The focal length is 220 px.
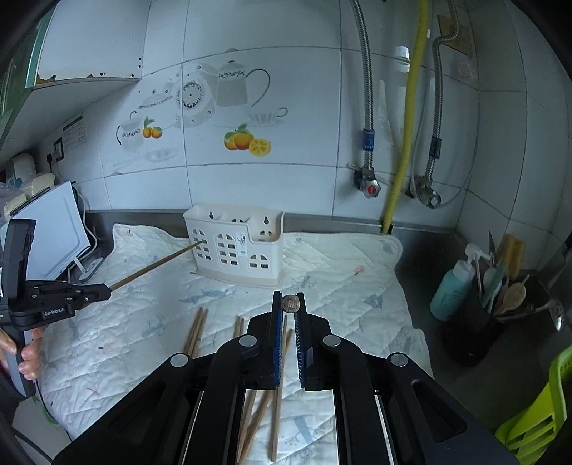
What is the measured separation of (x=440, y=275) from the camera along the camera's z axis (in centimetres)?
44.6

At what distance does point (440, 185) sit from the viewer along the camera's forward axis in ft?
1.278

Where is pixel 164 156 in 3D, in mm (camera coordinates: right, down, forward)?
(-287, -207, 438)

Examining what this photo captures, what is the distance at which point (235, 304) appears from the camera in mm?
394

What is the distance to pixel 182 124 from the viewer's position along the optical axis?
15.57 inches

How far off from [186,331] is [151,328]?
0.239ft

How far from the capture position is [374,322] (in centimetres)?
35.2

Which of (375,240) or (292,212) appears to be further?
(292,212)

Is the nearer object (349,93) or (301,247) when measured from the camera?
(349,93)

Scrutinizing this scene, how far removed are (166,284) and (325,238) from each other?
1.177 ft

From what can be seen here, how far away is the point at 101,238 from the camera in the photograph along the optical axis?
58.6 centimetres

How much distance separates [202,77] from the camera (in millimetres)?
338

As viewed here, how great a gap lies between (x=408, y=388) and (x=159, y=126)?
0.576 metres

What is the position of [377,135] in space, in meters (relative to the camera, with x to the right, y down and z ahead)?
(0.179, -0.211, 0.366)

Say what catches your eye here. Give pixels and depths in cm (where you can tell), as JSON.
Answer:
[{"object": "chopstick seen end-on", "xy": [289, 304]}, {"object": "white appliance", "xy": [53, 233]}, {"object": "teal bottle", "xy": [450, 290], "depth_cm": 32.0}]

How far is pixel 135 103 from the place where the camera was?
14.39 inches

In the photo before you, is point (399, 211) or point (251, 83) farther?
point (399, 211)

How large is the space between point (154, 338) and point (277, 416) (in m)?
0.242
